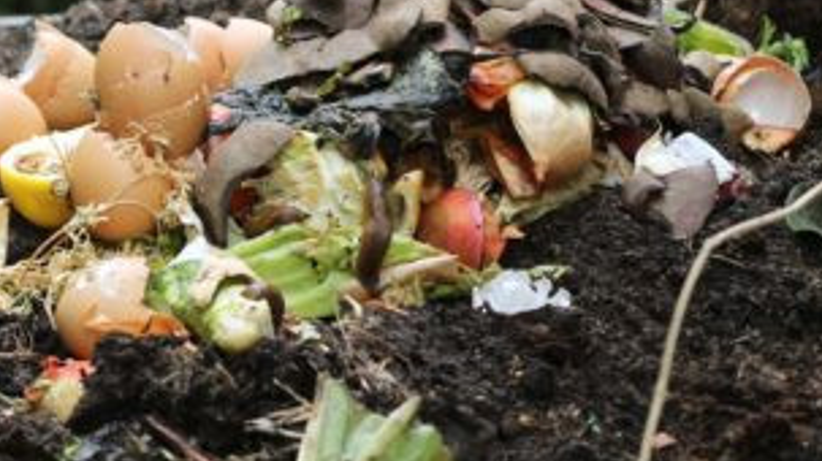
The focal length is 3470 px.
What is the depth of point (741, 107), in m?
1.501
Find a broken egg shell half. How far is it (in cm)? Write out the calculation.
Location: (150, 88)
Endpoints: (112, 28), (191, 150)
Size in the image = sqrt((191 - 112)^2 + (150 - 28)^2) = 145 px
True size: about 6.1 cm
Distance from the camera = focal length * true size / size in the image = 3470 * 6.1 / 145 = 146.0 cm
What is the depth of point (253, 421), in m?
1.264
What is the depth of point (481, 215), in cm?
136.9
